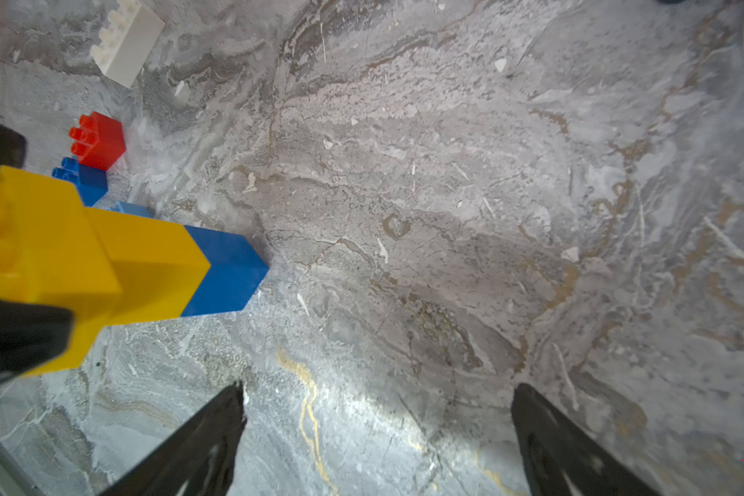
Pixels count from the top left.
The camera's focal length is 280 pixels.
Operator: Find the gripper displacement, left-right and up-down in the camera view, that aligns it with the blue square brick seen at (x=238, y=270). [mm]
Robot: 77 mm to the left and 8 mm up should do it.
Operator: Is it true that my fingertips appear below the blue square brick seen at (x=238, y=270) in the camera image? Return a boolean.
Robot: True.
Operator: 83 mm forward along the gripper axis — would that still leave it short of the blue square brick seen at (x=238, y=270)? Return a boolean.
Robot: False
